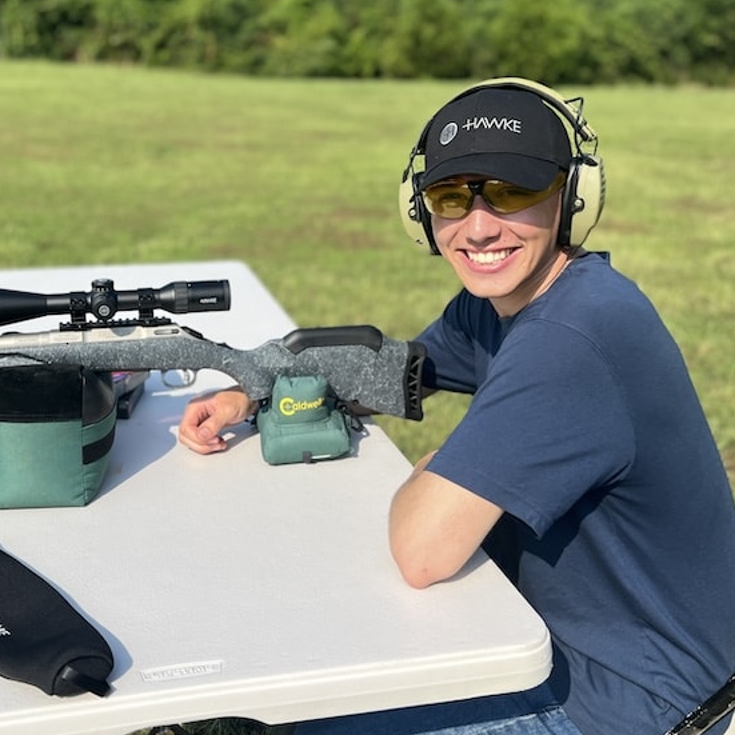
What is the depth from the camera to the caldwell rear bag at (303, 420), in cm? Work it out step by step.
Opposite edges: (255, 420), (347, 420)
Real size across the line of sight ≈ 19.9 cm
Apparent size = 347 − 255 = 92 px
Focal length ≈ 980 px
Depth = focal length × real size ÷ apparent size = 980 × 19.9 ÷ 92 = 212.0 cm
